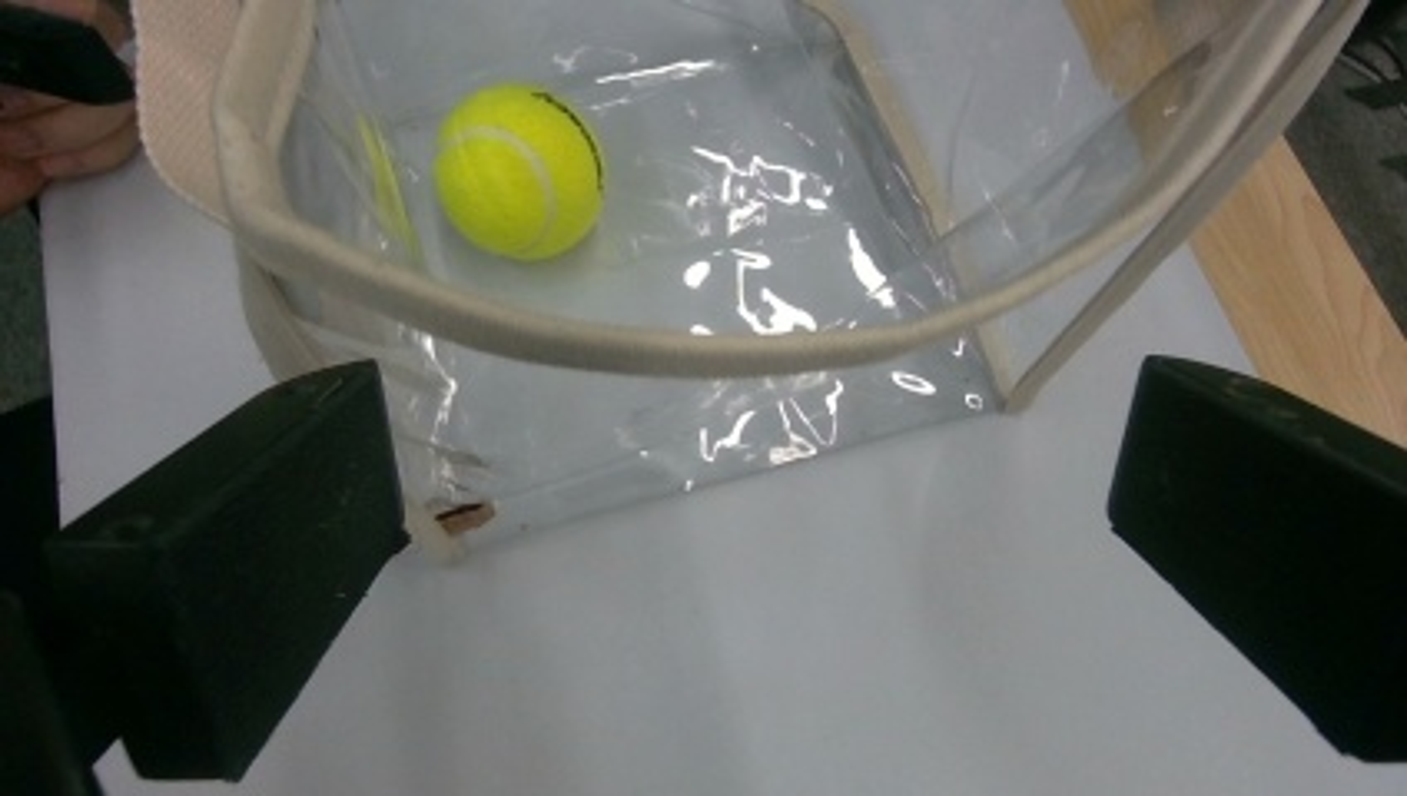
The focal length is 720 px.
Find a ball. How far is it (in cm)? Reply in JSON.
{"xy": [519, 170], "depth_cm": 26.4}
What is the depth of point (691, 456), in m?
0.294
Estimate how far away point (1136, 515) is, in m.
0.086
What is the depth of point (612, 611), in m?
0.277
